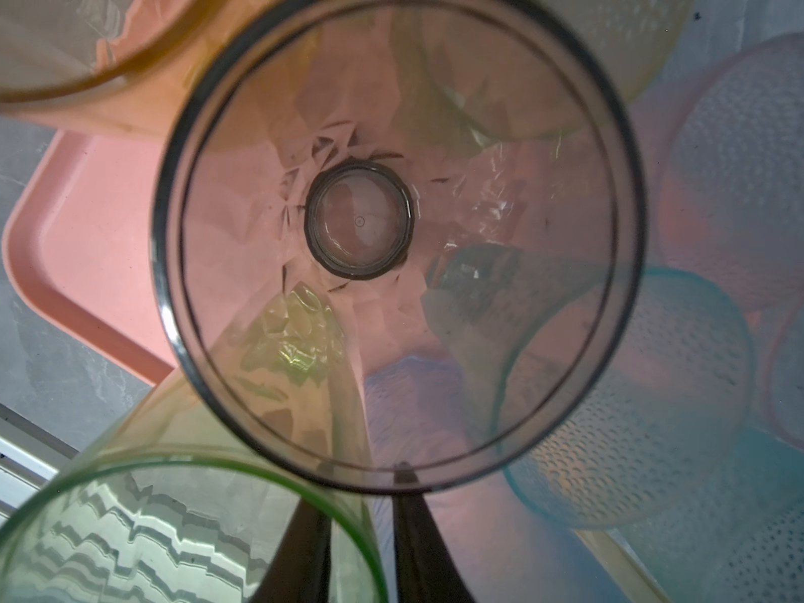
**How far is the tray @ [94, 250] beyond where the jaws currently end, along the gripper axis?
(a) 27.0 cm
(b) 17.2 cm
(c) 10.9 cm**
(c)

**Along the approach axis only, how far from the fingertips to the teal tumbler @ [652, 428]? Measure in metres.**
0.013 m

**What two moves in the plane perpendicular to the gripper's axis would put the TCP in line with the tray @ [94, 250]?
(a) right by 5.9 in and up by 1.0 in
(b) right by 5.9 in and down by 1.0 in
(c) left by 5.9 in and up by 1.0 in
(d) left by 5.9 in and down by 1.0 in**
(c)

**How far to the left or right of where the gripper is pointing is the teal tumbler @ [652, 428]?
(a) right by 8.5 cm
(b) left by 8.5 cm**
(a)

